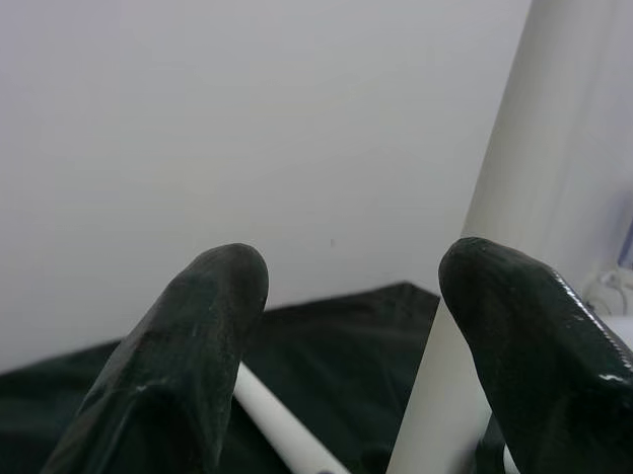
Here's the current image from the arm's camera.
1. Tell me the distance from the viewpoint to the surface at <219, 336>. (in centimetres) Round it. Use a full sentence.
The distance between the lens and the surface at <219, 336> is 7 cm.
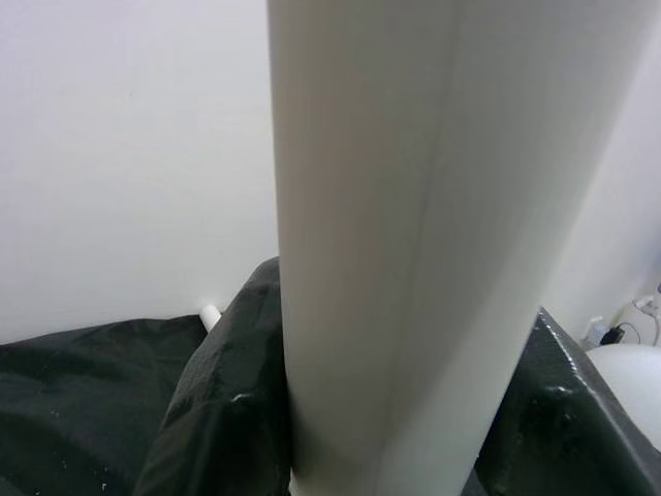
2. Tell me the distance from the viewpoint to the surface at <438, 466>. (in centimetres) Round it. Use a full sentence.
The distance between the lens and the surface at <438, 466> is 6 cm.
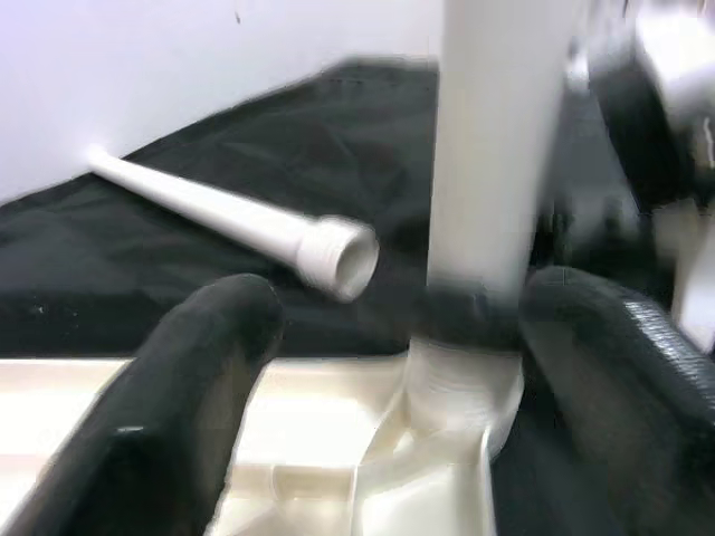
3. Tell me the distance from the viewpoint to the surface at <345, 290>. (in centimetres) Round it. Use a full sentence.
The distance between the lens and the surface at <345, 290> is 28 cm.
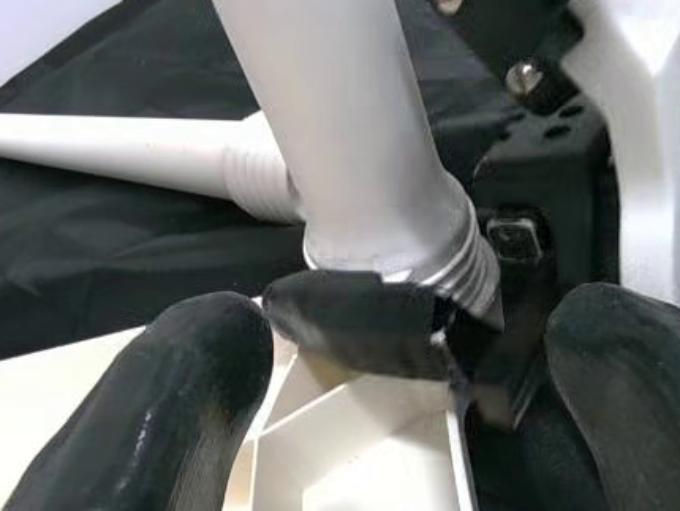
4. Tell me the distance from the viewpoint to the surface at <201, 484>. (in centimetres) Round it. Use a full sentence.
The distance between the lens and the surface at <201, 484> is 7 cm.
